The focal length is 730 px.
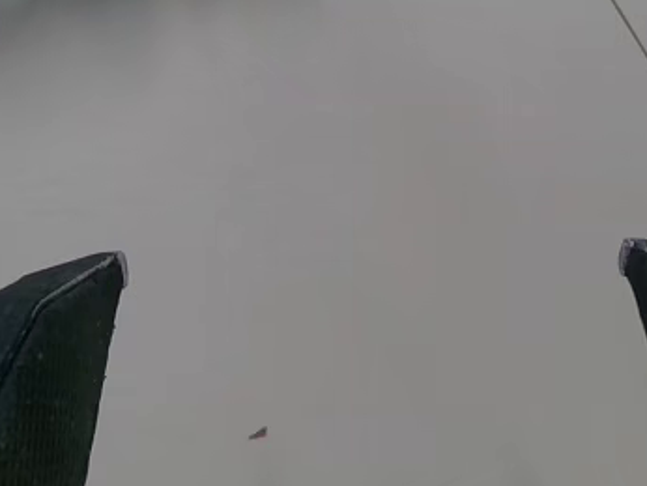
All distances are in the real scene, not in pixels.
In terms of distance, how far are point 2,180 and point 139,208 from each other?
0.195 ft

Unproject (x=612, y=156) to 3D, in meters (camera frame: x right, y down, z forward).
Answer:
(0.129, -0.039, 0.327)

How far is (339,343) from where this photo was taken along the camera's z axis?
266mm

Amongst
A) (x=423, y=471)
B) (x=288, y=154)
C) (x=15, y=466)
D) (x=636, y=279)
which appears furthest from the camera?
(x=288, y=154)

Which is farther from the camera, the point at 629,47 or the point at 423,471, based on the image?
the point at 629,47

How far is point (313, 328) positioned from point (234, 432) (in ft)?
0.155

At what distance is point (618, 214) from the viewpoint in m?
0.308

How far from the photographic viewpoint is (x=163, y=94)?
33.6 centimetres

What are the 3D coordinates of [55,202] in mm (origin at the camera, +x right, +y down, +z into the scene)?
(-109, -16, 295)

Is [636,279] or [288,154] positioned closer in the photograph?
[636,279]

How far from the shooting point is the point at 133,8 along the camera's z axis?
1.211 ft

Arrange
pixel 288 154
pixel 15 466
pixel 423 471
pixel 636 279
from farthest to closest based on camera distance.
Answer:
1. pixel 288 154
2. pixel 423 471
3. pixel 636 279
4. pixel 15 466

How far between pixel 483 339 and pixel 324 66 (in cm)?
15.9

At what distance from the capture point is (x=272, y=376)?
0.257 meters

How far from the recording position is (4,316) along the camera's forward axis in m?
0.075

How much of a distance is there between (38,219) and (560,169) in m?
0.220

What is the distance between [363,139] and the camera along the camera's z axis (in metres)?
0.326

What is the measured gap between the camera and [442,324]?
0.895ft

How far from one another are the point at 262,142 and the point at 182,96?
48mm

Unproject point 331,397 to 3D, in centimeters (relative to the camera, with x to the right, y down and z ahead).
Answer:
(0.3, 5.2, 25.4)

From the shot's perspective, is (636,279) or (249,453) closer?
(636,279)

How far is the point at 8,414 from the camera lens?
2.64 inches

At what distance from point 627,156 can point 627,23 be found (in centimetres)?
9.8
